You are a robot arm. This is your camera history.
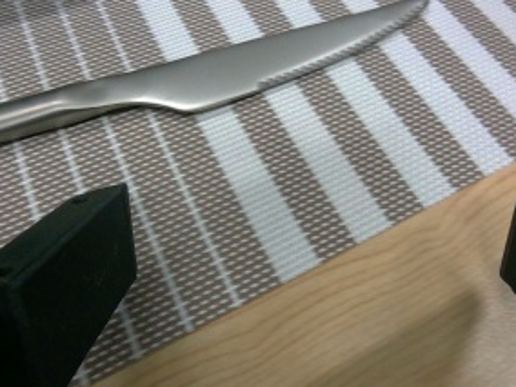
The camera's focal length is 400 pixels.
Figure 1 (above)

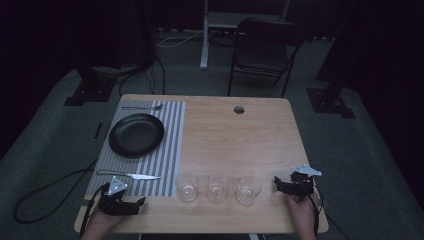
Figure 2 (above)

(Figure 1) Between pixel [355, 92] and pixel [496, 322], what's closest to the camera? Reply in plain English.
It's pixel [496, 322].
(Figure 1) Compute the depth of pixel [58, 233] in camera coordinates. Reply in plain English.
It's about 6.8 centimeters away.
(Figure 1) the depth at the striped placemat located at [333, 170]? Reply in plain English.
That's 11.3 centimeters.
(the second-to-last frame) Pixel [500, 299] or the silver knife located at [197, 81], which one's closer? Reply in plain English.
Pixel [500, 299] is nearer the lens.
